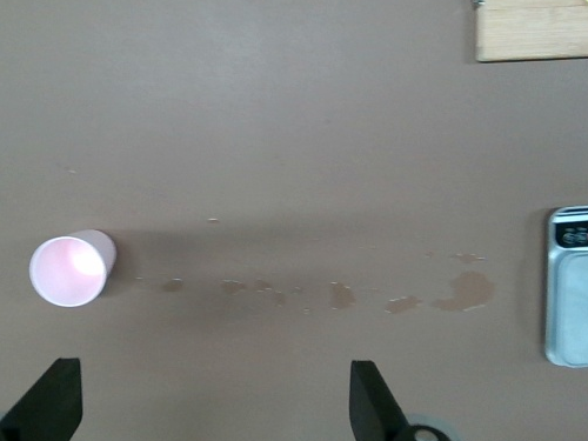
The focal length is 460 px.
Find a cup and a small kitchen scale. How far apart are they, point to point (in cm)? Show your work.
Cup: pixel (69, 268), depth ≈ 53.7 cm
Small kitchen scale: pixel (581, 233), depth ≈ 54.1 cm
Difference across the image ≈ 61.1 cm
Depth difference = 54.1 - 53.7 = 0.4 cm
Distance = √(difference across the image² + depth difference²) = √(61.1² + 0.4²) = 61.1 cm
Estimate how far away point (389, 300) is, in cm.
57.1
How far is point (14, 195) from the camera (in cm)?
54.3
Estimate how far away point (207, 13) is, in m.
0.514
